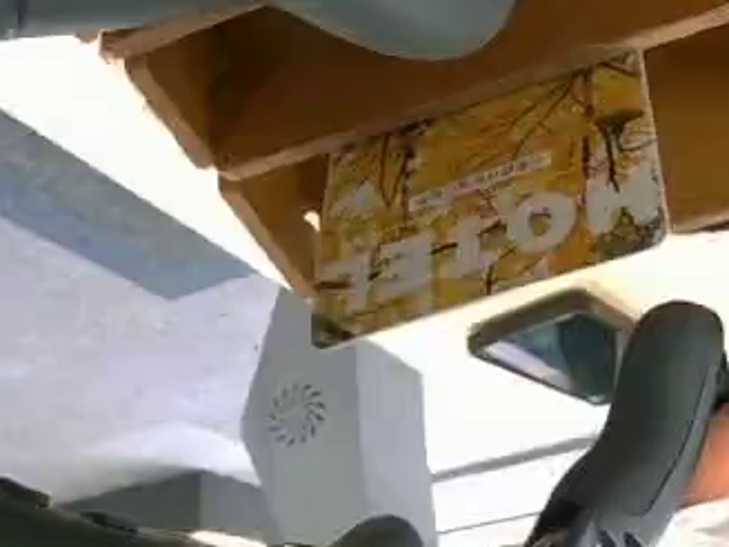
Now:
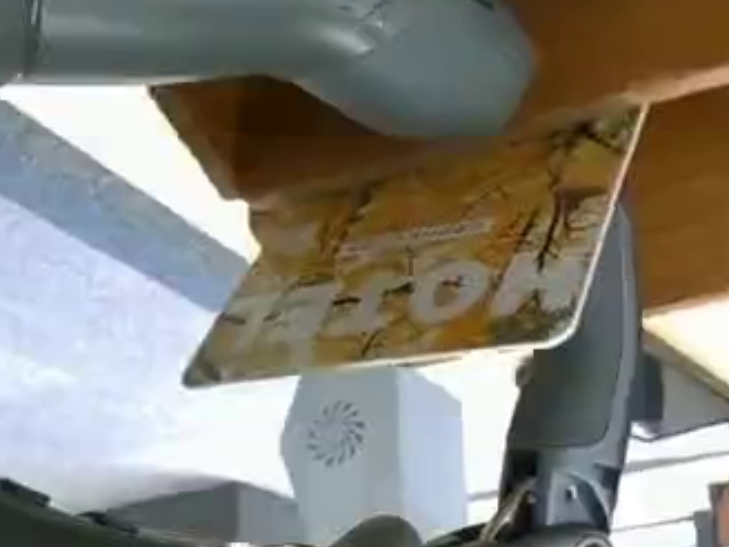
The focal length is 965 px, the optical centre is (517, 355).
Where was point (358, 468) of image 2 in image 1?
[320, 446]
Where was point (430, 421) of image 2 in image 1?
[390, 395]
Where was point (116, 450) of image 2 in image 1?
[77, 441]
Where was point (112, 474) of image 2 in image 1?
[73, 465]
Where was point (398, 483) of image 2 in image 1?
[360, 458]
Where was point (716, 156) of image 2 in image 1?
hidden
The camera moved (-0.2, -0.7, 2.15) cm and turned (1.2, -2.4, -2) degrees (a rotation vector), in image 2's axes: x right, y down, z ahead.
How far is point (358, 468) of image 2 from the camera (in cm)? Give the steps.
Same point in image 1: (320, 446)
Lens distortion: small
Corrected for the turn = (320, 446) rotated by (-1.2, 2.4, 2) degrees = (358, 459)
Parallax in y = 459 - 468 = -9 px, too small to triangulate
Depth by eye ≈ 130.0 cm
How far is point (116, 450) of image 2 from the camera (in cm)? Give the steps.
Same point in image 1: (77, 441)
Lens distortion: small
Corrected for the turn = (77, 441) rotated by (-1.2, 2.4, 2) degrees = (121, 445)
Parallax in x = 121 - 116 = 5 px, too small to triangulate
Depth by eye ≈ 287.6 cm
